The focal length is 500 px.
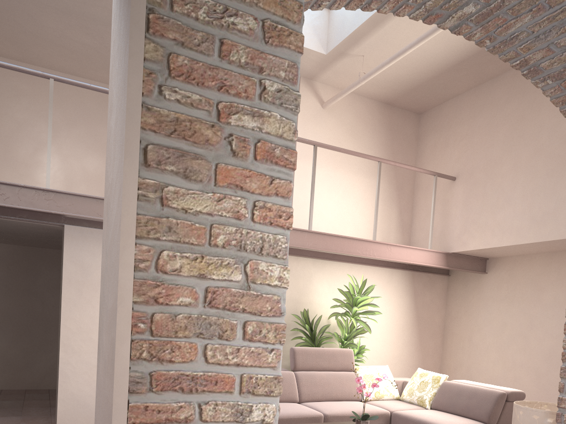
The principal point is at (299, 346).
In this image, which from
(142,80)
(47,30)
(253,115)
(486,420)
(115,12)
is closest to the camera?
(142,80)

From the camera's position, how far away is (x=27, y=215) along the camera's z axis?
4.89m

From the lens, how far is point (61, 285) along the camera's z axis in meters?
5.04

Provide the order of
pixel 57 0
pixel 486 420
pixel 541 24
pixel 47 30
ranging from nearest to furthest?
pixel 541 24, pixel 486 420, pixel 57 0, pixel 47 30

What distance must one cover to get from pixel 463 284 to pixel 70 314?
5.16m

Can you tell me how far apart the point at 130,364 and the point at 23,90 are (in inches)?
269

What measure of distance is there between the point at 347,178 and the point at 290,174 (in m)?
5.60

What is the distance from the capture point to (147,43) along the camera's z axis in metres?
1.17

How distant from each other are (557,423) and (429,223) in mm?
4791

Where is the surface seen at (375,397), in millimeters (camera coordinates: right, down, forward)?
(841, 580, 5571)

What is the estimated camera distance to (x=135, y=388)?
1.22 m

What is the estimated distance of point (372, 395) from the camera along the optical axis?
5.56m

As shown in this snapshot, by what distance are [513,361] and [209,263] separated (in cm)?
593

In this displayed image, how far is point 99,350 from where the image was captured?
1490 millimetres

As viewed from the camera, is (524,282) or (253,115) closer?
(253,115)

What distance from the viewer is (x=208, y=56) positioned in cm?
124

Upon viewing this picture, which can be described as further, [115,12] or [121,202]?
[115,12]

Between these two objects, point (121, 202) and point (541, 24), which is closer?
point (121, 202)

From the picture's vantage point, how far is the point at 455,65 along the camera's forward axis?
18.8ft

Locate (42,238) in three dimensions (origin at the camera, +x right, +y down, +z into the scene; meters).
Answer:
(-3.12, -1.30, 6.07)

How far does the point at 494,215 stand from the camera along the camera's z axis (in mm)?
5889

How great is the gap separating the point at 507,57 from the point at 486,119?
433 centimetres

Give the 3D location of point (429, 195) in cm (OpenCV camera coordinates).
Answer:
(178, -206, 689)
